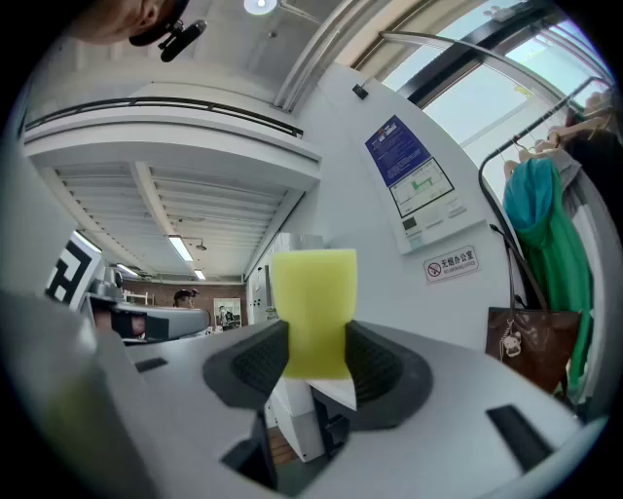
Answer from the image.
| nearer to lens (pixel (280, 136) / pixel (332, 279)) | pixel (332, 279) |
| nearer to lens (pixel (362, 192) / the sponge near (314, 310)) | sponge near (314, 310) |
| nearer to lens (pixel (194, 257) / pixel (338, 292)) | pixel (338, 292) |
